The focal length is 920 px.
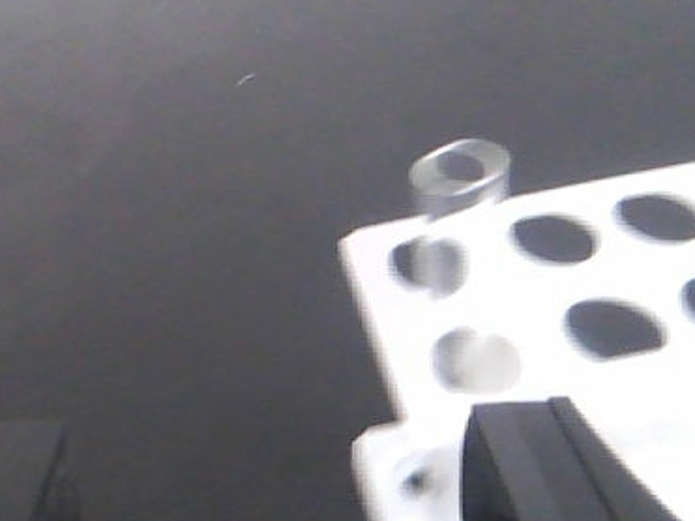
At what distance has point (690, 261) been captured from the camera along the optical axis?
0.239 metres

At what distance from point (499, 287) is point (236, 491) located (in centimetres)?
11.9

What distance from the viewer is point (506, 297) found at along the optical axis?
232 millimetres

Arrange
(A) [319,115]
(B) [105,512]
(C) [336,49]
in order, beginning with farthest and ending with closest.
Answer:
(C) [336,49]
(A) [319,115]
(B) [105,512]

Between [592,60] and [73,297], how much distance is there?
29.1 cm

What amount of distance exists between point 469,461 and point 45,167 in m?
0.374

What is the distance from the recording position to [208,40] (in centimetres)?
53.1

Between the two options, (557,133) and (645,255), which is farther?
(557,133)

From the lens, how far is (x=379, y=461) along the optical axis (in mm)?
299

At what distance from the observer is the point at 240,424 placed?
31.9 cm

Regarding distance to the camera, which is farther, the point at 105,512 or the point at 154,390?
the point at 154,390

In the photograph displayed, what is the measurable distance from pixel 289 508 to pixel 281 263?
118mm

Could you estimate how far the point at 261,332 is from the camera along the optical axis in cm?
35.2

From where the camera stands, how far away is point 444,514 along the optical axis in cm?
27.6

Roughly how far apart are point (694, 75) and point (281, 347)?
0.868 feet

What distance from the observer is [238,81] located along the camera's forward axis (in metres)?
0.496

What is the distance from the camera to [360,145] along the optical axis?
44.5 cm

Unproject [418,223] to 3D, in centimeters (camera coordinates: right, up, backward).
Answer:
(2.0, 1.0, -25.7)

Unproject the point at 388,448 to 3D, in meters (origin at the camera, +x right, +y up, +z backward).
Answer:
(0.013, -0.061, -0.301)

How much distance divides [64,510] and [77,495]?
0.204 m

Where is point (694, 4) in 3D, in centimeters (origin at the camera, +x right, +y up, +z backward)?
(19.0, 14.2, -53.0)

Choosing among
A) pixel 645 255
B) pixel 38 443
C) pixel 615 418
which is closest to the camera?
pixel 38 443

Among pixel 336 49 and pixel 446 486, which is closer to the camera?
pixel 446 486
